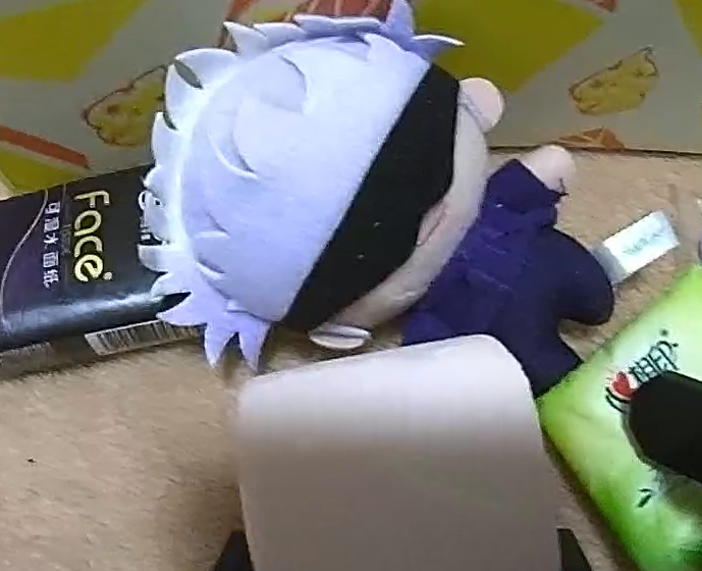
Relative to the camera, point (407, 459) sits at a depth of 4 inches.
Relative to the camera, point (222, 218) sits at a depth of 5 inches.
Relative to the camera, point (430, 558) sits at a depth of 4 inches.
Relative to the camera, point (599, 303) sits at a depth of 6 inches.
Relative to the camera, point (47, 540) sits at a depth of 5 inches.
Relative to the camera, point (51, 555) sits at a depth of 5 inches.
